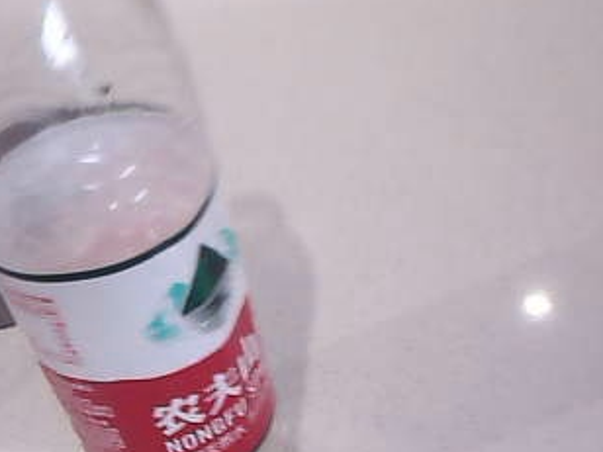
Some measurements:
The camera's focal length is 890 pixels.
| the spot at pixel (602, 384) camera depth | 31.3 centimeters |
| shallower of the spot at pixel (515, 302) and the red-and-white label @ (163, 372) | the red-and-white label @ (163, 372) |
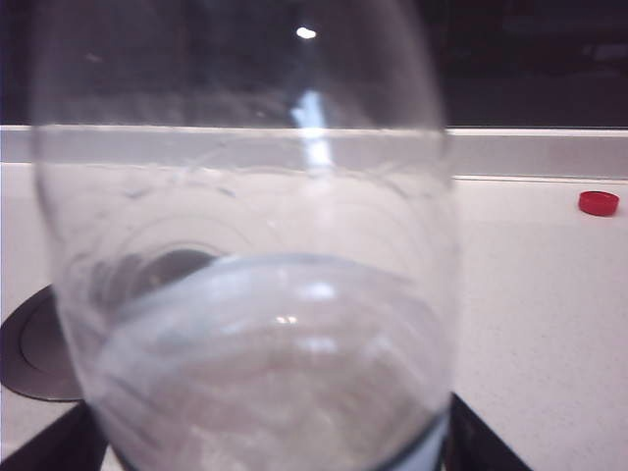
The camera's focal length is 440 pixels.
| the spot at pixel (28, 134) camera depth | 64.7 centimeters |
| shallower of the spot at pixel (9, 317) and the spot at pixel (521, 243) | the spot at pixel (9, 317) |
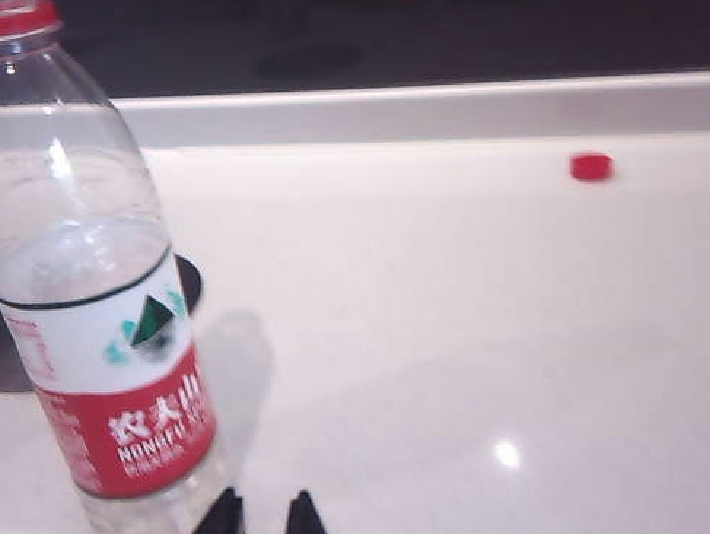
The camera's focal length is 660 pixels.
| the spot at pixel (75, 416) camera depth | 23.8 centimeters |
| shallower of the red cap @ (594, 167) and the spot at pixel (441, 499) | the spot at pixel (441, 499) |
